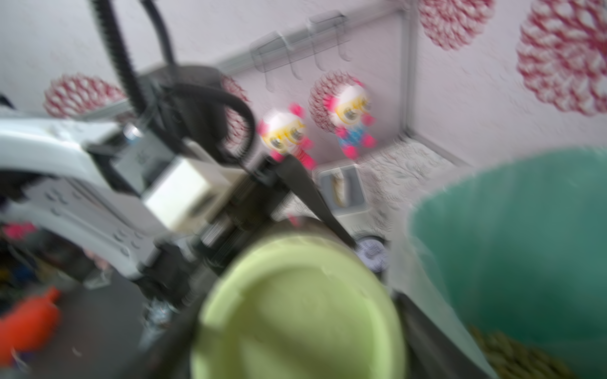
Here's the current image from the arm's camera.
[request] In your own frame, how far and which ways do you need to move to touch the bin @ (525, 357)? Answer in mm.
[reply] 259mm right, 188mm down, 76mm forward
